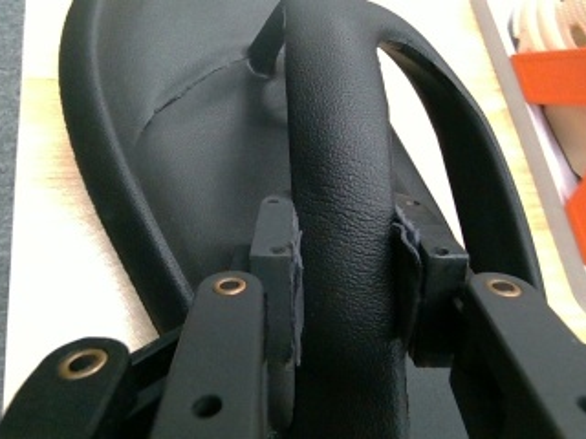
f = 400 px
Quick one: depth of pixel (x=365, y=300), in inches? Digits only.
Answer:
3.2
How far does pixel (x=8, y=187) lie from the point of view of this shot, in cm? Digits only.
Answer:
78.7
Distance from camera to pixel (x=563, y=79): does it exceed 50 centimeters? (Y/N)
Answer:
N
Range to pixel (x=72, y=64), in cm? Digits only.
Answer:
9.7
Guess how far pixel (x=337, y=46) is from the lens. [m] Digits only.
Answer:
0.085
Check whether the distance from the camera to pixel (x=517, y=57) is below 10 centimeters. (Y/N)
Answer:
N
